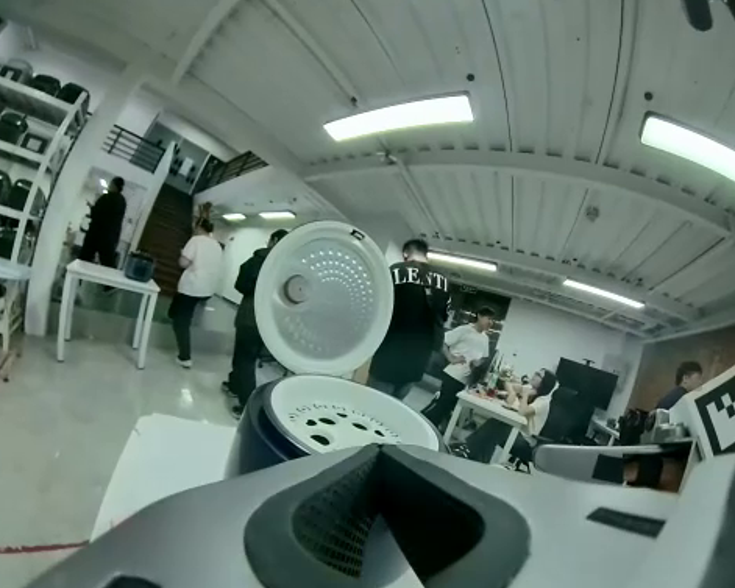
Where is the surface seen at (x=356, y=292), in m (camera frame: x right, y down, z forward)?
(-0.020, -0.003, 0.442)

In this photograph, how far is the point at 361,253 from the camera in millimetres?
432

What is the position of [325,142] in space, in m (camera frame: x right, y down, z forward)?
(-0.505, -1.812, 2.621)

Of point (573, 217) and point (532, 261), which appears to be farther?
point (532, 261)

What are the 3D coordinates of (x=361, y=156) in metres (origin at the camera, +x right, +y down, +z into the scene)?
(-0.084, -1.636, 2.667)

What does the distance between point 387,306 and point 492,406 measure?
72.59 inches

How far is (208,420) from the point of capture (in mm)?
1467

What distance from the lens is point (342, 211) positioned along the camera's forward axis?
155.63 inches

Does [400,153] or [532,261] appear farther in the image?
[532,261]

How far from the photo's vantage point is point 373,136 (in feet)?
7.514

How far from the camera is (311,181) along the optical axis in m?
3.346

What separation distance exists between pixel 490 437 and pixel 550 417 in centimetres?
58.2

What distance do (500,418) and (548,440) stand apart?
27.87 inches

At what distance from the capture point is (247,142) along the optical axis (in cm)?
249.2

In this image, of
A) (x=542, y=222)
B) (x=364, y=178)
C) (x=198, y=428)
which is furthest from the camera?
(x=364, y=178)

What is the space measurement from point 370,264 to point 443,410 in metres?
2.237

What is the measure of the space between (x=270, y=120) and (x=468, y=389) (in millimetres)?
3592

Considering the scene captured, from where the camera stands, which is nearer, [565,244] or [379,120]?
[379,120]

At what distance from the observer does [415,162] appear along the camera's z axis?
7.307 feet

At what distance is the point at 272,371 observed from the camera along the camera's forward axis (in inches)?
111.61

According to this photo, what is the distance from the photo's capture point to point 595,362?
10.569ft

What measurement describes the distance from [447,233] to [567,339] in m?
3.073

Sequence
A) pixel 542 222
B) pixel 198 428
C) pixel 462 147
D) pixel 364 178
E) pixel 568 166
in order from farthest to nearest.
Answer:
pixel 364 178, pixel 542 222, pixel 462 147, pixel 568 166, pixel 198 428
